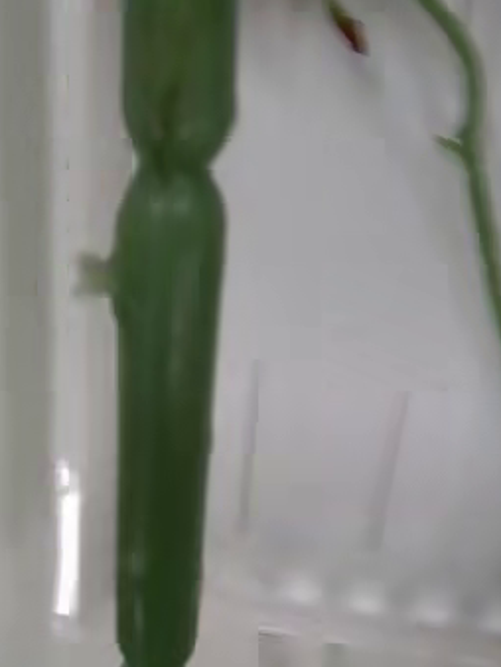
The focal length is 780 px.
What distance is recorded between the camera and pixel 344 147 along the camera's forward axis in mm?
261

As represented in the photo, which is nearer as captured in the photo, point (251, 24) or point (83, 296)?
point (251, 24)

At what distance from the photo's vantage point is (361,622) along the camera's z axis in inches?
12.39

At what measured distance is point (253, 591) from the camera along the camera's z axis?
1.032 feet

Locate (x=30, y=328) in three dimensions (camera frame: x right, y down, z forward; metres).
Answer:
(-0.085, -0.002, 0.294)

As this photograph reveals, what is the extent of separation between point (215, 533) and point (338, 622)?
2.48 inches

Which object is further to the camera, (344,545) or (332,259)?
(344,545)

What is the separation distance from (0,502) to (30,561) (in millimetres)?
30

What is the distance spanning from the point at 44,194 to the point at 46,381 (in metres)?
0.073

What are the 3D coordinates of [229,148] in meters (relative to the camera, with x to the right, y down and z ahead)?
(-0.007, -0.061, 0.264)

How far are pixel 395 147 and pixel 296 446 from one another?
11.1cm

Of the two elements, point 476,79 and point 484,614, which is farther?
point 484,614

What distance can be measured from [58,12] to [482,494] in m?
0.226

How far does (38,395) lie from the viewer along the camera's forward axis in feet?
0.989

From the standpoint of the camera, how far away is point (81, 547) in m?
0.316

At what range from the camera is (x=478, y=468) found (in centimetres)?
29.0

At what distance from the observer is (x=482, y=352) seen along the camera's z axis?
277 millimetres

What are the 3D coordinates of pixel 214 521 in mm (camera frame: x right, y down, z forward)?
(-15, 75, 307)

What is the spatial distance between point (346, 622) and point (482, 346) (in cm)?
12.6

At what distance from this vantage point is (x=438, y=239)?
26.7 centimetres

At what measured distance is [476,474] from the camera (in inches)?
11.44
